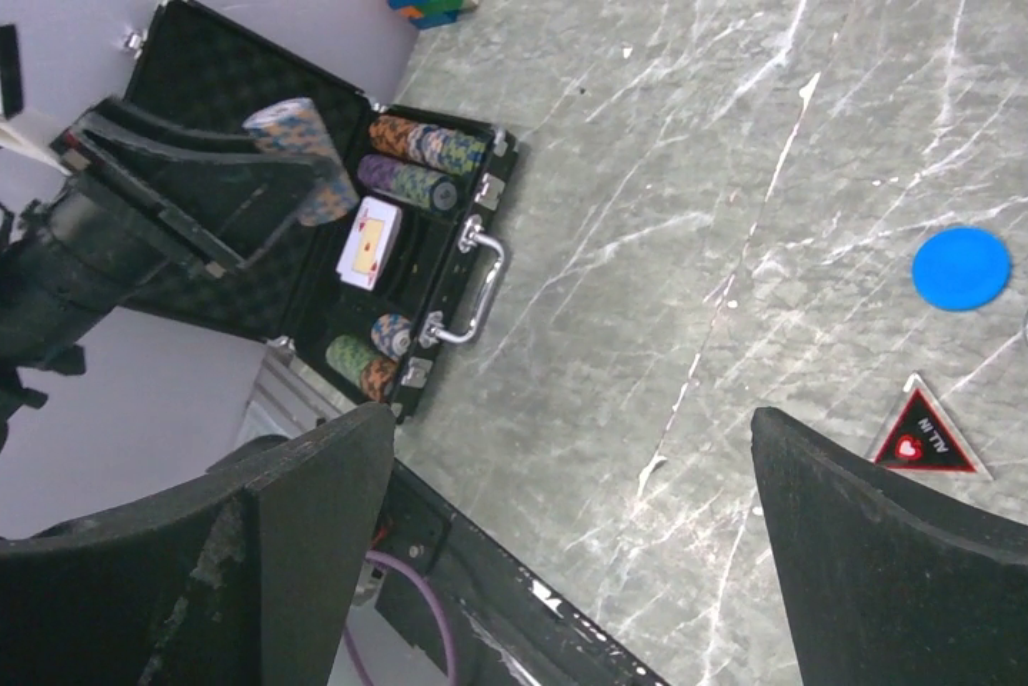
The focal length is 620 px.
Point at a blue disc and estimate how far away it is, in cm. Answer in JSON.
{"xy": [963, 269], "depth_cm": 36.1}
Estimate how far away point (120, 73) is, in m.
0.583
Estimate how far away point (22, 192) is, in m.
0.562
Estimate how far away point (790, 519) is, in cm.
11.9
